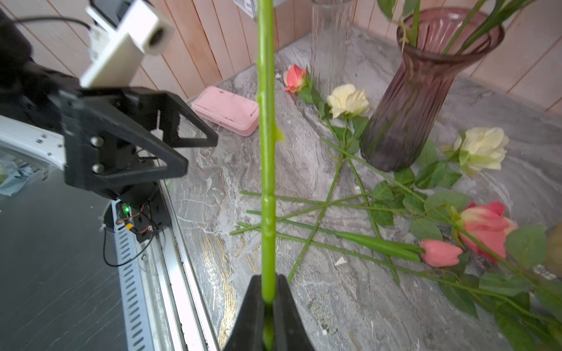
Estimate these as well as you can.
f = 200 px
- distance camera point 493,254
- It's 25.5 cm away.
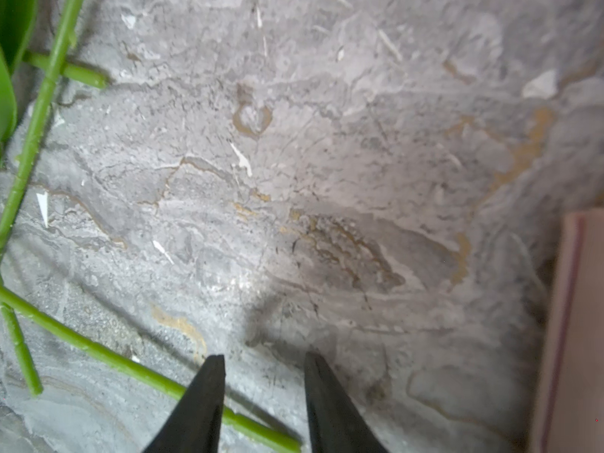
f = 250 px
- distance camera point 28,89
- It's 10.9 cm away.
